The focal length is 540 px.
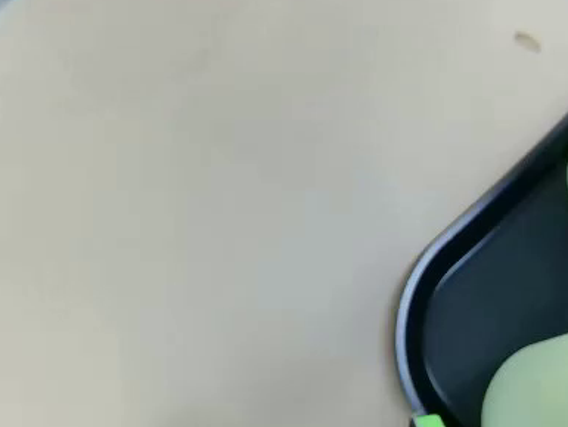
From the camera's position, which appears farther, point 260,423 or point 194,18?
point 194,18

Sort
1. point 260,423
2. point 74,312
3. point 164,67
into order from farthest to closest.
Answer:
point 164,67 → point 74,312 → point 260,423

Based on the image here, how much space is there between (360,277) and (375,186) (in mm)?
43

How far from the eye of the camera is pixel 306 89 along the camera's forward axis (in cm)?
26.7

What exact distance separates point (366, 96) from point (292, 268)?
3.66 inches

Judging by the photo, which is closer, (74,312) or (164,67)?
(74,312)

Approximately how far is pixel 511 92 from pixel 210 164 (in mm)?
159

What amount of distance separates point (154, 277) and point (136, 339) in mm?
31

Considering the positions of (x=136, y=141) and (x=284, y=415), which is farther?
(x=136, y=141)

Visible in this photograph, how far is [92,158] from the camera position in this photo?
0.883 feet

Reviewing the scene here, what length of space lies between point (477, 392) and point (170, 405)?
0.140m

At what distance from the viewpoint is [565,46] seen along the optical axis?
261 mm

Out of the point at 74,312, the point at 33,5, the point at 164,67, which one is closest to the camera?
the point at 74,312

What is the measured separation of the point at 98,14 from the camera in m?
0.295

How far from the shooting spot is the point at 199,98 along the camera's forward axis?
272mm

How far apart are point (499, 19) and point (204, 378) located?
0.242 metres

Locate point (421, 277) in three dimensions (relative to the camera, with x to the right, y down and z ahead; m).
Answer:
(0.061, 0.027, 0.232)

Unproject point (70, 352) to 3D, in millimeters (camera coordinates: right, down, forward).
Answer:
(-105, 68, 244)

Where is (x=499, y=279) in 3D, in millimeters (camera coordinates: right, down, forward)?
(99, 29, 232)

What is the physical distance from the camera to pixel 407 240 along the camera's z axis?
0.243 m

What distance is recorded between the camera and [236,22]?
0.282m

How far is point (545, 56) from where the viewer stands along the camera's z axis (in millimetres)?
260

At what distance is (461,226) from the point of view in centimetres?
23.6
